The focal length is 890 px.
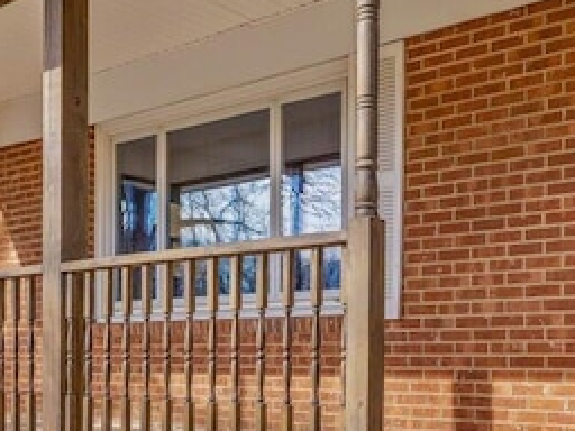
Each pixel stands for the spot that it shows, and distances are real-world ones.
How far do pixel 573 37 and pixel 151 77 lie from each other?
305 centimetres

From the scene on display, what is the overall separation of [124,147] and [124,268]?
3.07m

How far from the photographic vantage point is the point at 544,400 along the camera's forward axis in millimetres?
4064

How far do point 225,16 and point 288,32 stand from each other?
39 centimetres

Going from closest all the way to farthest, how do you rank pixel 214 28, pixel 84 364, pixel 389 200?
pixel 84 364 < pixel 389 200 < pixel 214 28

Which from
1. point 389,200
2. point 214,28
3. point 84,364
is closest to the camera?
point 84,364

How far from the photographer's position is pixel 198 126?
6159 millimetres

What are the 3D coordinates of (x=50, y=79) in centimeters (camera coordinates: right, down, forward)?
(-102, -57, 407)

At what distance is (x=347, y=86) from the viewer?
523 centimetres

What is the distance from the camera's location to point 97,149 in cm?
666

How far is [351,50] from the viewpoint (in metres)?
5.07

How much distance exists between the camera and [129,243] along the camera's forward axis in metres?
6.52

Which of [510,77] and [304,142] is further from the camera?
[304,142]

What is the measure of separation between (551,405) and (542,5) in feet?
6.22

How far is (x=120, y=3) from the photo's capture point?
5.28m

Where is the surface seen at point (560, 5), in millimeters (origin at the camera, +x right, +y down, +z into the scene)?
(1282, -972, 4259)

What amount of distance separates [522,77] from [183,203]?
270cm

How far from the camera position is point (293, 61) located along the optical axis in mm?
5371

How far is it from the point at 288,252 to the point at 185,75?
3.14m

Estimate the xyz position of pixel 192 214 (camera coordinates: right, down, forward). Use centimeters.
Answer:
(-64, 1, 621)

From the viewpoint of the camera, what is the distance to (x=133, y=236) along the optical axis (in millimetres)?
6507

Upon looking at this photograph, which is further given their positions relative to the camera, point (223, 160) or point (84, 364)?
point (223, 160)

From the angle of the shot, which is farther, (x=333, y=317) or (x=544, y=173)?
(x=333, y=317)
